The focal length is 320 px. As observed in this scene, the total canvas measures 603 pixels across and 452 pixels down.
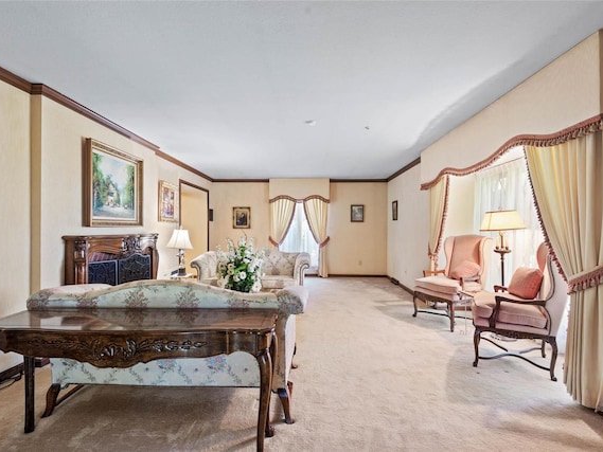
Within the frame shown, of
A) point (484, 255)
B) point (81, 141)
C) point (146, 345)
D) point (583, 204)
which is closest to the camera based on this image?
point (146, 345)

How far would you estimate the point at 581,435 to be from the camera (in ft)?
6.65

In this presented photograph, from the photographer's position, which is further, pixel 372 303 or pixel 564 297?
pixel 372 303

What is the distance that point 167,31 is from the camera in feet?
6.76

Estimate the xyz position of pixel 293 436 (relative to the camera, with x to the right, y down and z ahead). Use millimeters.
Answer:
(-55, 1327, 2003)

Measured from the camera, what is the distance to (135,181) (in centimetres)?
437

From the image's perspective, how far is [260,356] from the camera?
1729 millimetres

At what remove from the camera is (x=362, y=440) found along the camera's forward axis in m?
1.97

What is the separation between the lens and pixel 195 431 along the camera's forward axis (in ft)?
6.67

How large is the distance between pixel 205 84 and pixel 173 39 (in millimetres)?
674

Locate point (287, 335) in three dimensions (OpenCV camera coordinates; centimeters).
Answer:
(-10, 80, 233)

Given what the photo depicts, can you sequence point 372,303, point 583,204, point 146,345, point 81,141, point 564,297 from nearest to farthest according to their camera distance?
point 146,345
point 583,204
point 564,297
point 81,141
point 372,303

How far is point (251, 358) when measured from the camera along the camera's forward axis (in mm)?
2102

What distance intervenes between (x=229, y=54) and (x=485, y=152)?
2782 mm

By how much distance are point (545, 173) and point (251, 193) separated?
22.1ft

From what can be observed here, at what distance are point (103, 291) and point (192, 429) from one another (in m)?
1.07

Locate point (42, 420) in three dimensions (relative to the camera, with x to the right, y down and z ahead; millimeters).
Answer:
(-1735, 1307, 2102)

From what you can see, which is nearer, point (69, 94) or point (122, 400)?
point (122, 400)

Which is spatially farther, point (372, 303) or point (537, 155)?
point (372, 303)

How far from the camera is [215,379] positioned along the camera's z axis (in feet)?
6.95

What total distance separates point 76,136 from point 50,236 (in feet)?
3.65

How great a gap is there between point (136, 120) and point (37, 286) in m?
2.09

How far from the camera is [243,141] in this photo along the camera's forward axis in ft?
15.4
